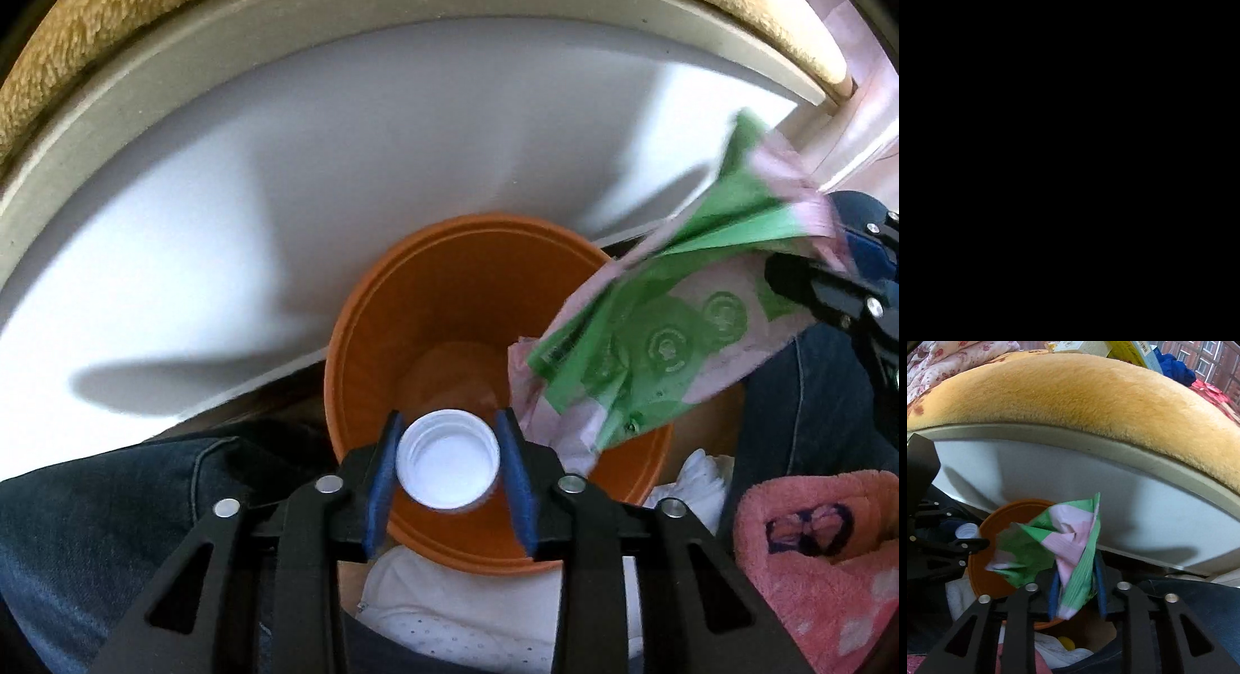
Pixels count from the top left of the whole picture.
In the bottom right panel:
distance from the fuzzy yellow blanket @ (x=1091, y=392) to the spot at pixel (x=1002, y=430) is roughly 104 millimetres
The fuzzy yellow blanket @ (x=1091, y=392) has a depth from the camera of 93 millimetres.
Measured in 3D, the distance from the spot at pixel (x=1084, y=426) to the spot at pixel (x=987, y=447) is 174 millimetres.
In the real scene, the spot at pixel (x=1176, y=570) and the spot at pixel (x=1167, y=534) are separated by 271 millimetres, point to point.
The camera sees the spot at pixel (x=1202, y=467) at a depth of 97 millimetres.
